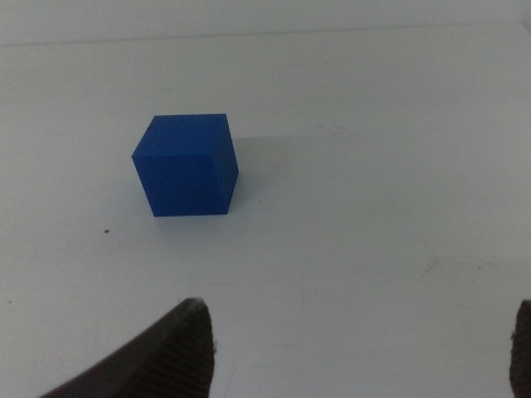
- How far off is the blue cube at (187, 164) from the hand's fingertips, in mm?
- 232 mm.
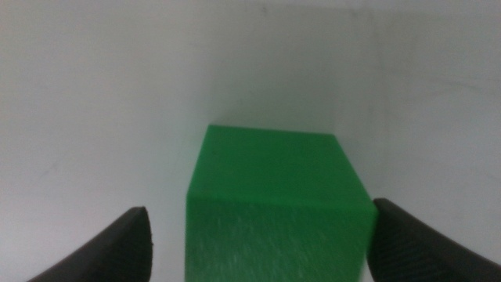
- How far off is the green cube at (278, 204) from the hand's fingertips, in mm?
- 27 mm.
